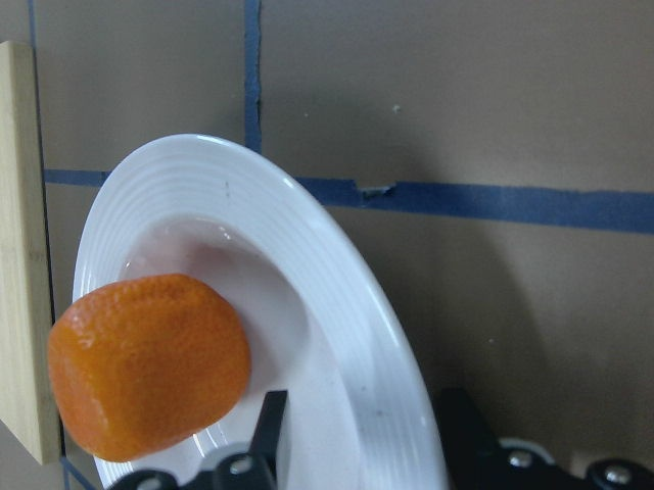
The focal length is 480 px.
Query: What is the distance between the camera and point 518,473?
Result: 105 mm
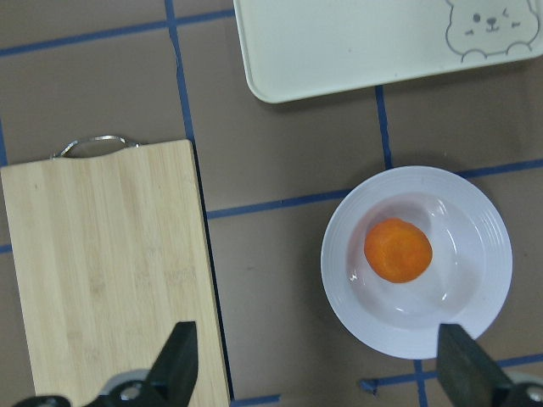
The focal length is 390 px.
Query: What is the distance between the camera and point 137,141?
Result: 498 mm
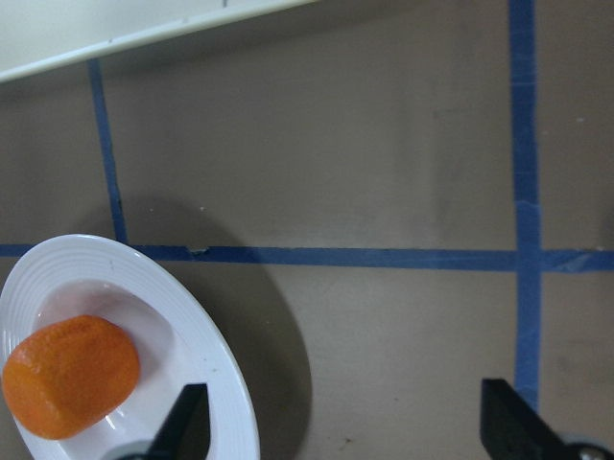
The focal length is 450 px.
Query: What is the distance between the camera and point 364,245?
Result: 230 mm
